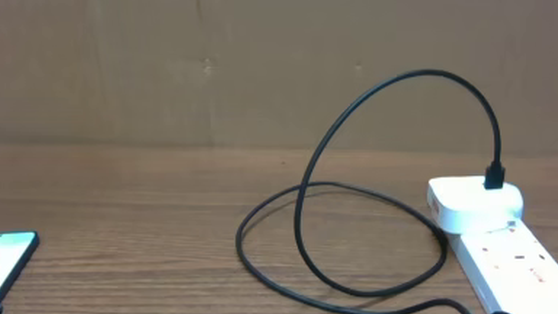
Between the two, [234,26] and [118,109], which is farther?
[118,109]

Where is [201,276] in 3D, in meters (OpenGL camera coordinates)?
(-0.066, -0.102, -0.396)

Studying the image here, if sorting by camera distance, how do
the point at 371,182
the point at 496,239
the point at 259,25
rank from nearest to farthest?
the point at 496,239 → the point at 371,182 → the point at 259,25

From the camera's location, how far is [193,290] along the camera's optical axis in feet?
1.254

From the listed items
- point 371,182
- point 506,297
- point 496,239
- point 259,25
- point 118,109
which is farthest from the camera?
point 118,109

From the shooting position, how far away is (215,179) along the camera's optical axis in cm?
55.9

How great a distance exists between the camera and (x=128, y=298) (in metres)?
0.373

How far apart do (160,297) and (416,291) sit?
0.665 ft

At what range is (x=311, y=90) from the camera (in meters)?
0.605

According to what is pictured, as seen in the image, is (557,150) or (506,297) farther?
(557,150)

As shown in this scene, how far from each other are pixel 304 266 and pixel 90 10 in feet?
1.422

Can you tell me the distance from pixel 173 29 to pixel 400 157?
328 millimetres

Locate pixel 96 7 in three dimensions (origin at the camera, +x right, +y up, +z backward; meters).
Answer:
(-0.235, 0.192, -0.595)

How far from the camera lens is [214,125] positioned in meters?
0.641

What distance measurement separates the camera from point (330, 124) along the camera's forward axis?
2.032 feet

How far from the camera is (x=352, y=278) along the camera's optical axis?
390 millimetres

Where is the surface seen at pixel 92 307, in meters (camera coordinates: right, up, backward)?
(-0.148, -0.119, -0.365)

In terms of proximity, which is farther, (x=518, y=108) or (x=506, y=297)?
(x=518, y=108)

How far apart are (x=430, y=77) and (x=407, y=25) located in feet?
0.229

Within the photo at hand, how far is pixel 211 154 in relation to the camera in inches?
24.67

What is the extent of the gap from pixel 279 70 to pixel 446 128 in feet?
0.727

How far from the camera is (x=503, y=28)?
546 mm

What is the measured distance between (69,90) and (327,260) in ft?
1.479
